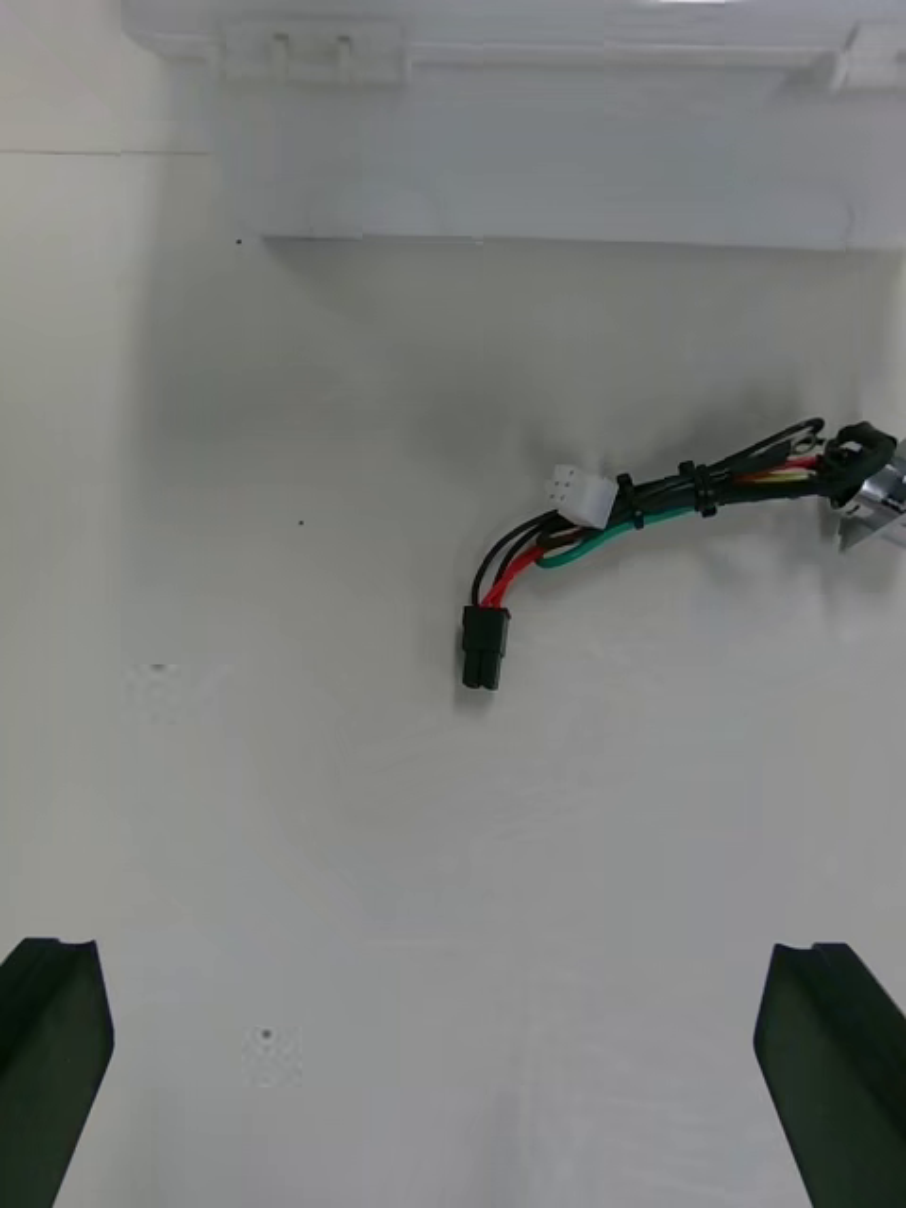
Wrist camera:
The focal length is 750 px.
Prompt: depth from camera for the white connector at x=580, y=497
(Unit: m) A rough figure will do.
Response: 0.22 metres.

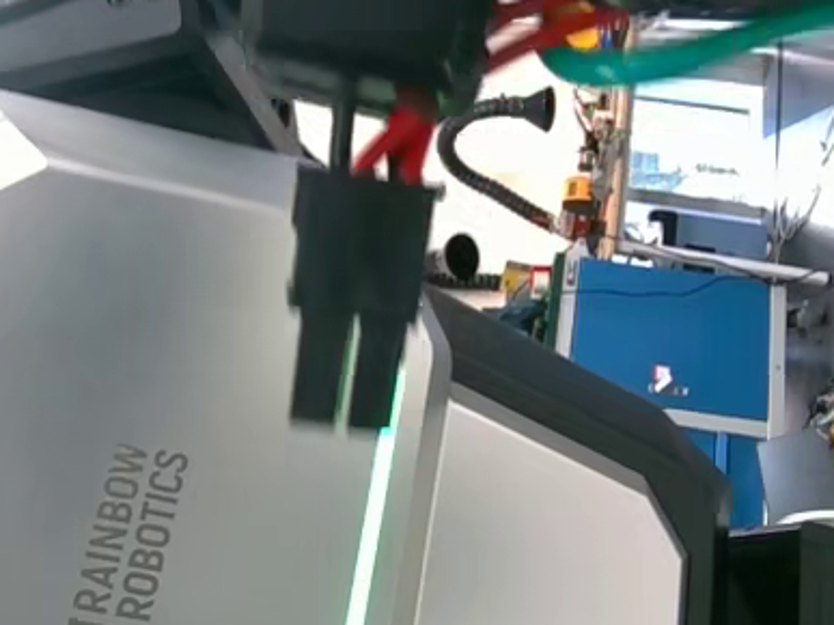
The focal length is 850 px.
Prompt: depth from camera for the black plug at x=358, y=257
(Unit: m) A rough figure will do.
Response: 0.08 metres.

